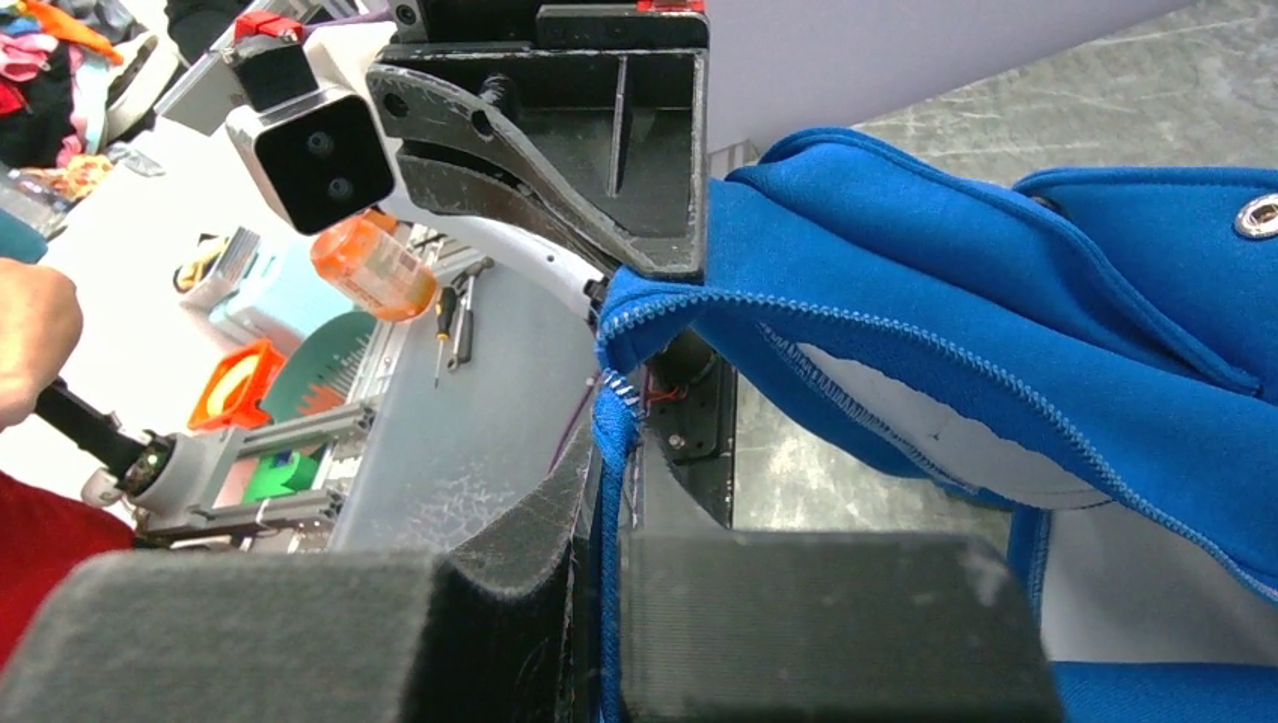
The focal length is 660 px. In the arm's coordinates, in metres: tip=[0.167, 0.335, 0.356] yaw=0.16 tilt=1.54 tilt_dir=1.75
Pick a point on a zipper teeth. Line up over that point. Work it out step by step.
Zipper teeth: pixel (654, 309)
Where the gripper would land: (921, 704)
Error right in the image ~ 0.016 m (measured in the arm's xy plane; from this camera angle, the point appears left of the landing spot)
Error up in the image ~ 0.021 m
Image right, in the arm's axes = (cos(yaw), sin(yaw)) = (cos(0.16), sin(0.16)) = (0.987, 0.159)
Image up, in the arm's axes = (-sin(yaw), cos(yaw)) = (-0.159, 0.987)
Move = error right * image right + error up * image up = 0.016 * (0.987, 0.159) + 0.021 * (-0.159, 0.987) = (0.012, 0.023) m
New position = tip + move = (0.167, 0.335) + (0.012, 0.023) = (0.179, 0.358) m
Length of the move = sqrt(0.012**2 + 0.023**2) = 0.026 m
Lined up before the move (within 0.02 m)? 0.026 >= 0.02, so no
